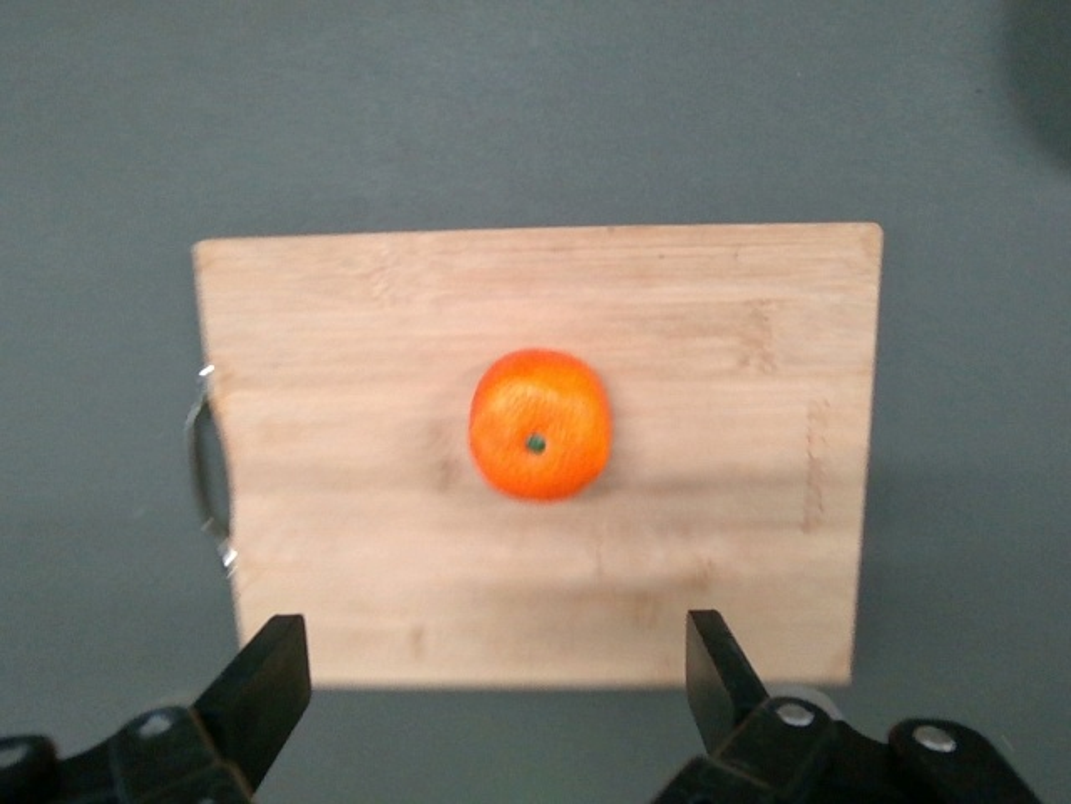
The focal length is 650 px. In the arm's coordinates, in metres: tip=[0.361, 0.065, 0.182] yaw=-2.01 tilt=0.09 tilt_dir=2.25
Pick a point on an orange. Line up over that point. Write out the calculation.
Orange: pixel (539, 426)
Spot straight below the gripper: (527, 507)
Offset right in the image ~ 0.006 m
Offset up in the image ~ 0.036 m
Image right, in the arm's axes = (cos(yaw), sin(yaw)) = (cos(-2.01), sin(-2.01)) = (-0.425, -0.905)
Image up, in the arm's axes = (-sin(yaw), cos(yaw)) = (0.905, -0.425)
Move = offset right * image right + offset up * image up = 0.006 * (-0.425, -0.905) + 0.036 * (0.905, -0.425) = (0.030, -0.021) m
Target = tip + move = (0.361, 0.065) + (0.030, -0.021) = (0.391, 0.044) m
Length of the move = sqrt(0.030**2 + (-0.021)**2) = 0.037 m
Lined up already (within 0.02 m)? 0.037 >= 0.02, so no
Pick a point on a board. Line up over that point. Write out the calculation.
Board: pixel (335, 335)
Spot straight below the gripper: (527, 507)
Offset right in the image ~ -0.096 m
Offset up in the image ~ 0.073 m
Image right, in the arm's axes = (cos(yaw), sin(yaw)) = (cos(-2.01), sin(-2.01)) = (-0.425, -0.905)
Image up, in the arm's axes = (-sin(yaw), cos(yaw)) = (0.905, -0.425)
Move = offset right * image right + offset up * image up = -0.096 * (-0.425, -0.905) + 0.073 * (0.905, -0.425) = (0.107, 0.056) m
Target = tip + move = (0.361, 0.065) + (0.107, 0.056) = (0.468, 0.121) m
Length of the move = sqrt(0.107**2 + 0.056**2) = 0.121 m
Lined up already (within 0.02 m)? 0.121 >= 0.02, so no
